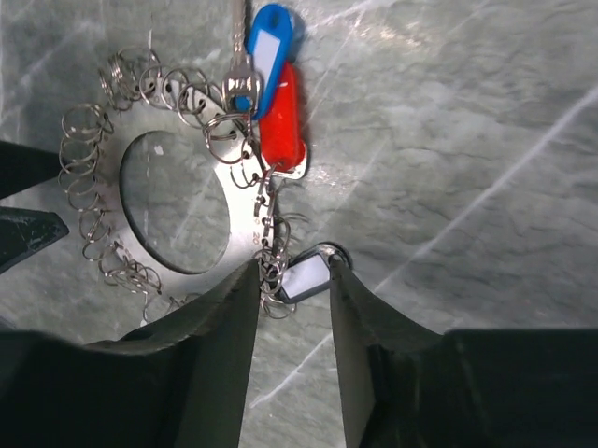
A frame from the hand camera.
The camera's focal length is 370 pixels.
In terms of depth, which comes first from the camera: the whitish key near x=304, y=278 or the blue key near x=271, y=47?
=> The blue key
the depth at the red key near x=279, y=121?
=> 16.0 centimetres
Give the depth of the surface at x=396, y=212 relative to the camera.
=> 15.6 centimetres
